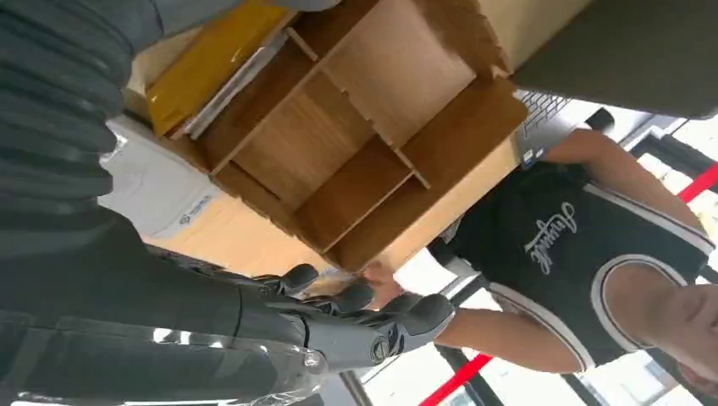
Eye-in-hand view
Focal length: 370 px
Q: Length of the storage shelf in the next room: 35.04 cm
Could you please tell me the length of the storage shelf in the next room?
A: The storage shelf in the next room is 35.04 cm long.
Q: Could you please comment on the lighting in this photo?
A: Bright, with an overexposed background at lower right.
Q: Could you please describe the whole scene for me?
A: A dark grey robotic hand reaches in from the left, near a brown wooden organizer with several compartments on a light wooden surface. A person in a dark sleeveless top with white trim is on the right, with one hand near the organizer. A yellow item is at the upper left, and part of a laptop keyboard can be seen behind the organizer.
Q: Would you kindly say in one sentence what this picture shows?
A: It shows a dark robotic hand near a compartmented wooden organizer, with a person in a sleeveless top beside it.
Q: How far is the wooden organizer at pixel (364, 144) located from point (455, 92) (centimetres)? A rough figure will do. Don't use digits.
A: Nine centimetres
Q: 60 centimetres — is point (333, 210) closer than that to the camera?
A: Yes
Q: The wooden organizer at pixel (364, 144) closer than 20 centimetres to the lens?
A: No
